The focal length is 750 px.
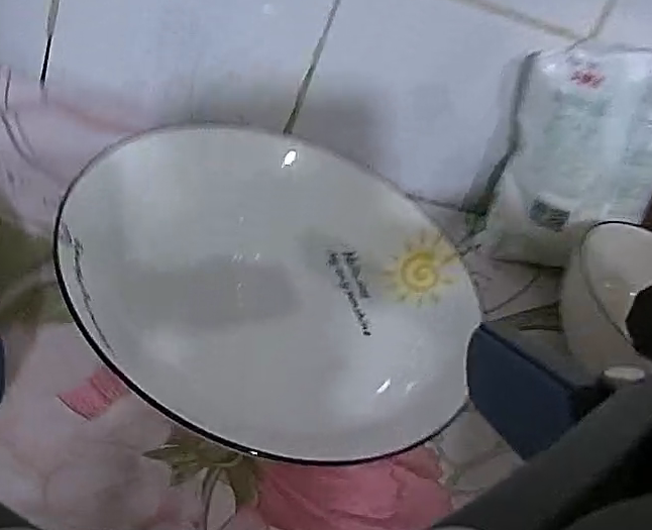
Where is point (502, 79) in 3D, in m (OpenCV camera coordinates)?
(0.108, -0.109, 0.438)

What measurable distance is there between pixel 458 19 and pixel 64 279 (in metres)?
0.262

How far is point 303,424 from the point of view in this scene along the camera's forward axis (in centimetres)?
31.6

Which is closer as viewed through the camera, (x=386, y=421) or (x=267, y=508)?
(x=267, y=508)

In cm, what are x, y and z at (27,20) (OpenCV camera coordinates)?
(-17.4, -14.2, 40.3)

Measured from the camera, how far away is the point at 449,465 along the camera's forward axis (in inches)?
13.26

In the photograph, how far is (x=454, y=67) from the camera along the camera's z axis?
433 mm

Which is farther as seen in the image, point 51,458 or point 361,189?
point 361,189

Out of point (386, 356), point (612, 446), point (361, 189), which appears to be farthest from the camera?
point (361, 189)

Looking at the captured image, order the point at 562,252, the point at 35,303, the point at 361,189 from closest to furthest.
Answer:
1. the point at 35,303
2. the point at 361,189
3. the point at 562,252

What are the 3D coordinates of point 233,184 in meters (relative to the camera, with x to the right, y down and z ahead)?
(-0.049, -0.043, 0.402)

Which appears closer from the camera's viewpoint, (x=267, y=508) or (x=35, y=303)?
(x=267, y=508)

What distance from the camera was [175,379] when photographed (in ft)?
1.034

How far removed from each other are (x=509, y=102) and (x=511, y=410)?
1.164 ft

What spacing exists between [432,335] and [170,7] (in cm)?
22.9

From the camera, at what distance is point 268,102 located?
44.5 cm

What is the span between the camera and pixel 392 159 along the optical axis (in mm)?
474

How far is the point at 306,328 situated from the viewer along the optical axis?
0.366 meters

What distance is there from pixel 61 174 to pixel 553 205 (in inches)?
10.99

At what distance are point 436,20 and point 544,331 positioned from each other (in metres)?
0.189

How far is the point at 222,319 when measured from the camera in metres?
0.352

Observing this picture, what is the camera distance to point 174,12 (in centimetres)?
40.4

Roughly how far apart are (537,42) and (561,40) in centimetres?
1.5
